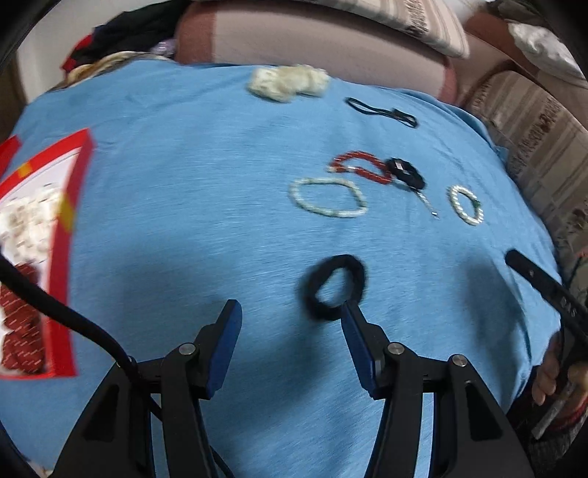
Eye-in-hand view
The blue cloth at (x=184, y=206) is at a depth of 16.2 cm.
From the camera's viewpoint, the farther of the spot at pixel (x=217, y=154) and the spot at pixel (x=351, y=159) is the spot at pixel (x=351, y=159).
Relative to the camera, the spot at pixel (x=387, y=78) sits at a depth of 42.2 cm.
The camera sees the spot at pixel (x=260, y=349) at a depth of 12.4 cm.
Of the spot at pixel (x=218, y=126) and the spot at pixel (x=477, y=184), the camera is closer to the spot at pixel (x=218, y=126).
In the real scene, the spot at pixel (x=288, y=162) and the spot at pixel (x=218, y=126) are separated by 9.5 cm, point to point.
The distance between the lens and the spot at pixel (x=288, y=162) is 20.6 cm.
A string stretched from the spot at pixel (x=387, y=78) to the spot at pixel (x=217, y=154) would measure 51.7 cm.
